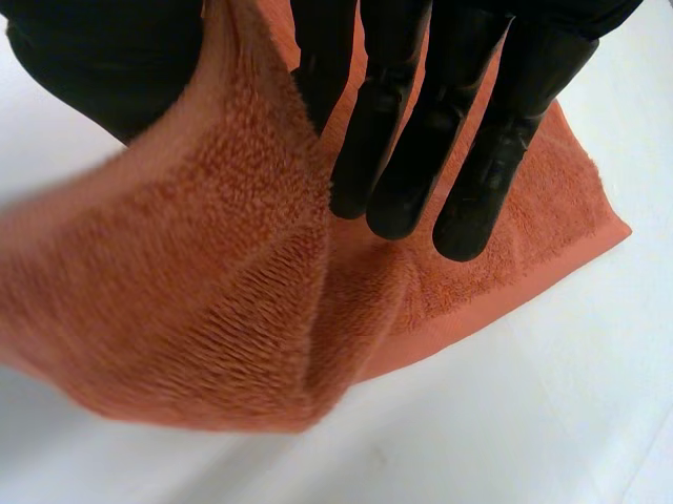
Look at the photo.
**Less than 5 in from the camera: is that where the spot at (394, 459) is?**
No.

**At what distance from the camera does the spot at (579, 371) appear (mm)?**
The depth is 254 mm.

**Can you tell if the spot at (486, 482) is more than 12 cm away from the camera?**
Yes.

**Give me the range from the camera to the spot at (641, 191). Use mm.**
Roughly 354 mm.

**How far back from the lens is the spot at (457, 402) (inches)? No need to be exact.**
It's roughly 8 in from the lens.

